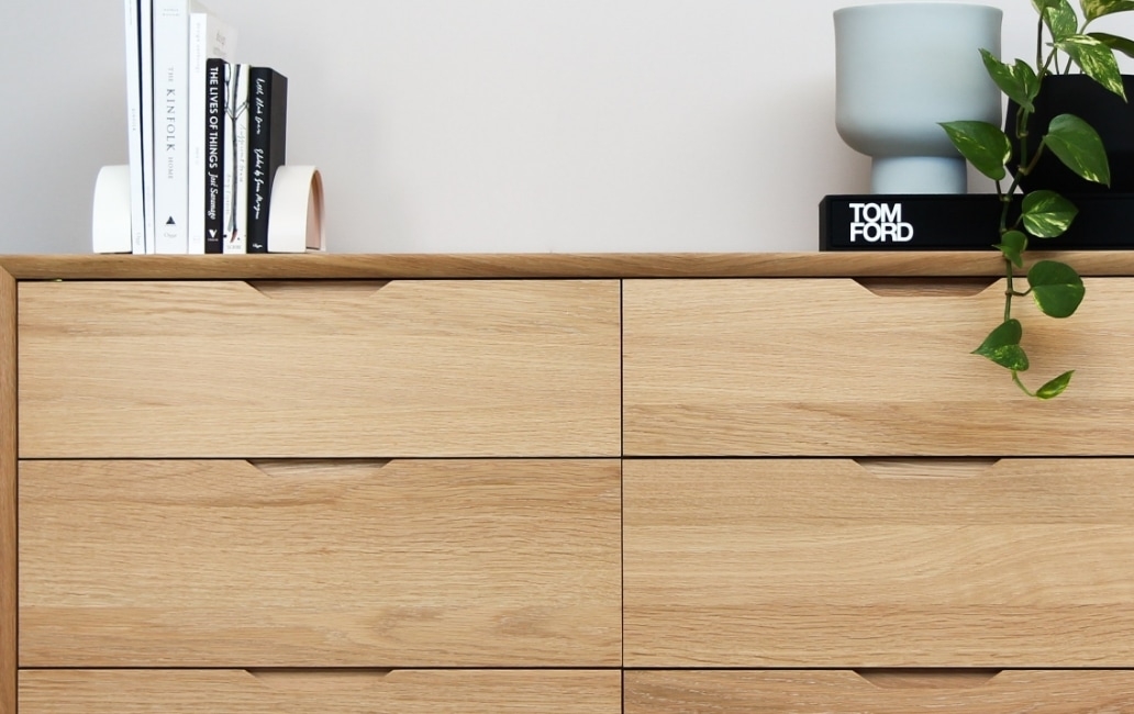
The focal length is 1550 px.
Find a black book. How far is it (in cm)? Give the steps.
Position in the image: (213, 155)
Opposite edges: (213, 250), (215, 58)
Apparent size = √((215 - 213)² + (250 - 58)²) = 192 px
Actual size ≈ 23.7 cm
Depth = focal length × actual size / apparent size = 1550 × 23.7 / 192 = 191.3 cm
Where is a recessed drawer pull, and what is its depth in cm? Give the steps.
Position in the image: (927, 467)
Opposite edges: (855, 463), (994, 467)
Apparent size = √((994 - 855)² + (467 - 463)²) = 139 px
Actual size ≈ 16.1 cm
Depth = focal length × actual size / apparent size = 1550 × 16.1 / 139 = 179.5 cm
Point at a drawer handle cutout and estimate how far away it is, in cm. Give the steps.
Position in the image: (317, 677)
Opposite edges: (245, 671), (393, 670)
Apparent size = √((393 - 245)² + (671 - 670)²) = 148 px
Actual size ≈ 17.3 cm
Depth = focal length × actual size / apparent size = 1550 × 17.3 / 148 = 181.2 cm
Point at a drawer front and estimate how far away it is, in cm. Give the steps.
Position in the image: (319, 370)
Opposite edges: (20, 376), (618, 366)
Apparent size = √((618 - 20)² + (376 - 366)²) = 598 px
Actual size ≈ 69.3 cm
Depth = focal length × actual size / apparent size = 1550 × 69.3 / 598 = 179.6 cm
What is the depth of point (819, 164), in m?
2.247
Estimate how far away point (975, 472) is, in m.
1.792
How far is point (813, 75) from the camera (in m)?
2.238
